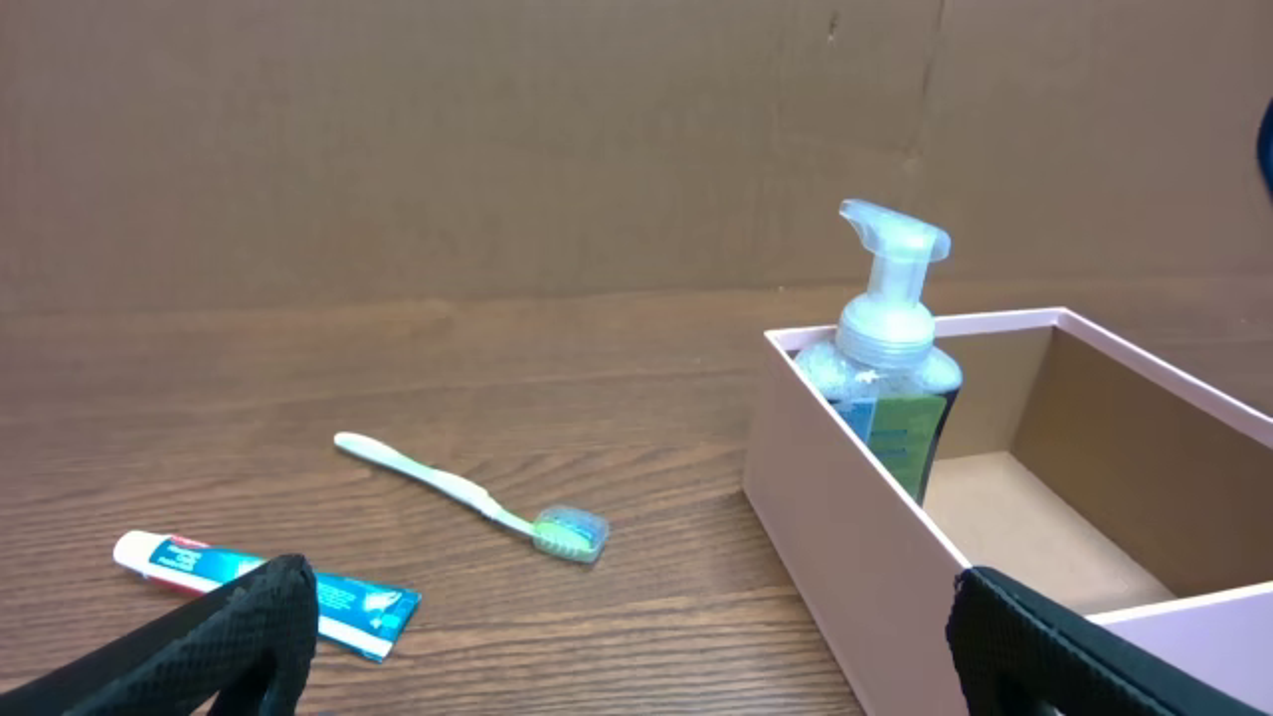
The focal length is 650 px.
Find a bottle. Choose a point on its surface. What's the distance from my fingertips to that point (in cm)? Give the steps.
Where the fingertips would meet: pixel (632, 589), depth ≈ 9.5 cm
Bottle: pixel (878, 368), depth ≈ 29.5 cm
Ahead = object depth - fingertip depth = 29.5 - 9.5 = 20.0 cm
Right of the fingertips ≈ 11.0 cm
Down from the fingertips ≈ -3.0 cm
Straight-line distance = sqrt(ahead^2 + right^2 + down^2) = sqrt(20.0^2 + 11.0^2 + (-3.0)^2) = 23.0 cm
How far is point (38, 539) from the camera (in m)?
0.33
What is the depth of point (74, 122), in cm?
48.3
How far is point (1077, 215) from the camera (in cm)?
67.5
